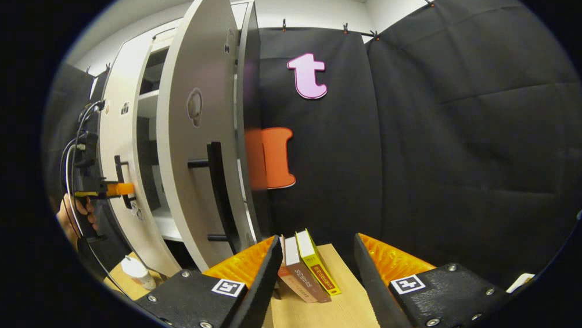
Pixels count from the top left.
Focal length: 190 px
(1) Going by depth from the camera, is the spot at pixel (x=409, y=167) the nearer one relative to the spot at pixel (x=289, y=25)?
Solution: Yes.
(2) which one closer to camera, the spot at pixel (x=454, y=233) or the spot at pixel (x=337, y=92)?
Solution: The spot at pixel (x=454, y=233).
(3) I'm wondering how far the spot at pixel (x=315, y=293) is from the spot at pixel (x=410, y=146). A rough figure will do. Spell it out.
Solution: Eight hundred thirteen millimetres.
